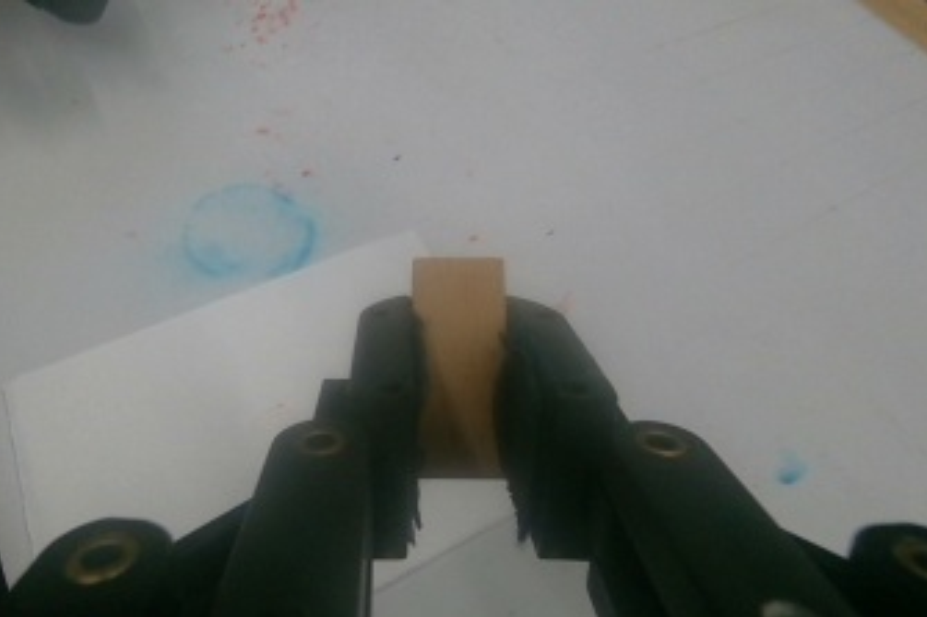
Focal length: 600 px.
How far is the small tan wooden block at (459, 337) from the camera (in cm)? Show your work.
True size ≈ 3.6 cm
Endpoints: (459, 258), (459, 477)
Size in pixels = 477 - 258 = 219 px
Depth = focal length × true size / size in pixels = 600 × 3.6 / 219 = 9.9 cm
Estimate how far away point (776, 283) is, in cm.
24.3
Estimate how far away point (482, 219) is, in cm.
24.0
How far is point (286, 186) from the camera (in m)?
0.237
